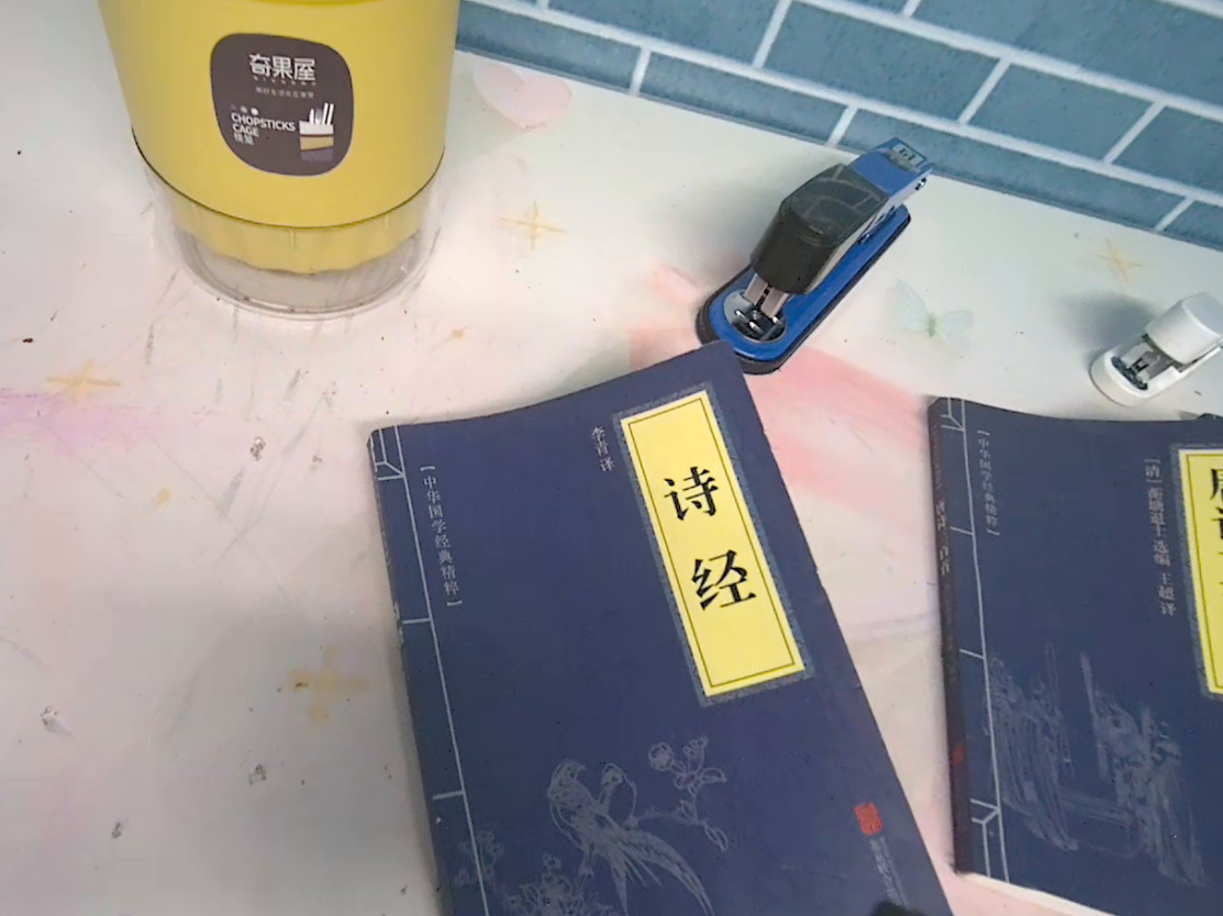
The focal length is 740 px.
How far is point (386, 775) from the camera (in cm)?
21.2
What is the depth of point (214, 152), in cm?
22.4
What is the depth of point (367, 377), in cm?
27.8
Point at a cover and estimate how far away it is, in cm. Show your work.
Position in the image: (677, 838)
Edge pixels: (423, 778), (841, 639)
Apparent size = √((841 − 423)² + (778 − 639)²) = 441 px
Physical size ≈ 12.6 cm
Depth = focal length × physical size ÷ apparent size = 740 × 12.6 ÷ 441 = 21.1 cm
